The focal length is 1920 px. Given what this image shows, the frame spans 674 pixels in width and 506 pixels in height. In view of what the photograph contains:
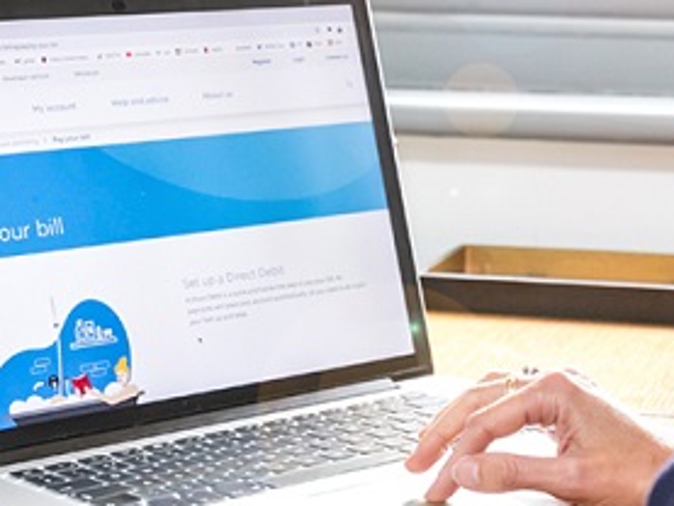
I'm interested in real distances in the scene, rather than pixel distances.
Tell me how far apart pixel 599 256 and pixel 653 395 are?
663 mm

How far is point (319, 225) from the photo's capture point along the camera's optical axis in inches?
47.1

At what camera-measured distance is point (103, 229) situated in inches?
43.3

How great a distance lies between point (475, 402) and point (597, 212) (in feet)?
3.15

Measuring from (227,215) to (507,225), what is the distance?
2.79ft

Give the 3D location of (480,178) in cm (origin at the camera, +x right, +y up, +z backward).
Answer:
(15, 8, -197)

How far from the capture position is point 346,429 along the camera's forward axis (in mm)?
1096

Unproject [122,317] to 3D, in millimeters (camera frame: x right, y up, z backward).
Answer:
(-120, -36, -1097)

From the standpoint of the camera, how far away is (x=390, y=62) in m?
2.12

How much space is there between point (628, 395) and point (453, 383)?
0.42ft

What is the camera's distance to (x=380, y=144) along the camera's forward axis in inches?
48.6

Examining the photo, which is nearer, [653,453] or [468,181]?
[653,453]

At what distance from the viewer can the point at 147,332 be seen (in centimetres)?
110

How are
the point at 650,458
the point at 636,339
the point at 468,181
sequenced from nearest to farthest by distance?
the point at 650,458
the point at 636,339
the point at 468,181

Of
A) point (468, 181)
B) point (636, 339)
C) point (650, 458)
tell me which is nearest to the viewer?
point (650, 458)

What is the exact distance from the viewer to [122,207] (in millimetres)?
1113

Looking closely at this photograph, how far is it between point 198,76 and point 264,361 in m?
0.18

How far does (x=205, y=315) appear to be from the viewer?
3.70ft

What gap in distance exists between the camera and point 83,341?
3.54 feet

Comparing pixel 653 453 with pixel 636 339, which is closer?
pixel 653 453

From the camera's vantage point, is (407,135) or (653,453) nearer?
(653,453)

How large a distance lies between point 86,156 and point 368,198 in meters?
0.20

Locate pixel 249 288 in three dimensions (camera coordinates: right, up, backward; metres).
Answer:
(-0.05, -0.02, -1.15)
